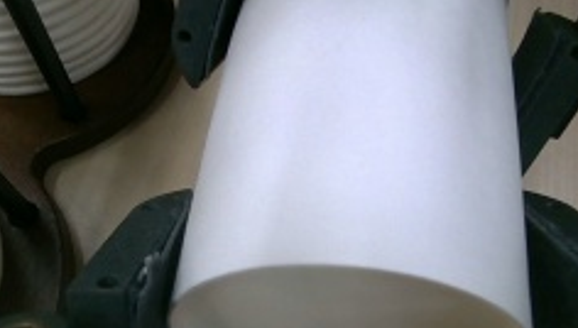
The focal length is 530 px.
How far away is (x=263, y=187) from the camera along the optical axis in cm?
6.5

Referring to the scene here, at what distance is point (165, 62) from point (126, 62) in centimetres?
1.3

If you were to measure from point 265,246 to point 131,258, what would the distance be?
22 millimetres

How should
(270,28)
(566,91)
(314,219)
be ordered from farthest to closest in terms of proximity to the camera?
1. (566,91)
2. (270,28)
3. (314,219)

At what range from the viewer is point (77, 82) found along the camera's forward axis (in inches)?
7.15

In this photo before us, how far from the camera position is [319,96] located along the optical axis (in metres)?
0.069

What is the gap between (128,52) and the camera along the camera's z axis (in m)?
0.189

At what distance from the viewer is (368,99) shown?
0.222ft

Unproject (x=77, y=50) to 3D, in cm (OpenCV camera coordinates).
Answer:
(-6.8, -3.6, 17.2)

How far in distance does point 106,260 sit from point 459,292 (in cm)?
4.6

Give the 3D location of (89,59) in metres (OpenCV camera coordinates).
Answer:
(-0.066, -0.034, 0.177)

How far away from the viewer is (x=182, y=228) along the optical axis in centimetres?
8.3

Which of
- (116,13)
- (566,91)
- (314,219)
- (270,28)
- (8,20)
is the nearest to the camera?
(314,219)

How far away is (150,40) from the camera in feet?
0.631

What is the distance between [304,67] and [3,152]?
132 millimetres

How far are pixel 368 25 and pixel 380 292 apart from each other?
36mm

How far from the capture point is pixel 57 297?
0.145 metres

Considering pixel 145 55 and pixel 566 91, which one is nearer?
pixel 566 91

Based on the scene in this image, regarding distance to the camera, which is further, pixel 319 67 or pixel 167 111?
pixel 167 111

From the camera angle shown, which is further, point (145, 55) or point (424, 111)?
point (145, 55)

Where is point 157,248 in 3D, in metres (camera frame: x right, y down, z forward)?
(-0.019, 0.012, 0.075)

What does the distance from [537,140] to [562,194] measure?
83 mm

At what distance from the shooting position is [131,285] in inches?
2.62
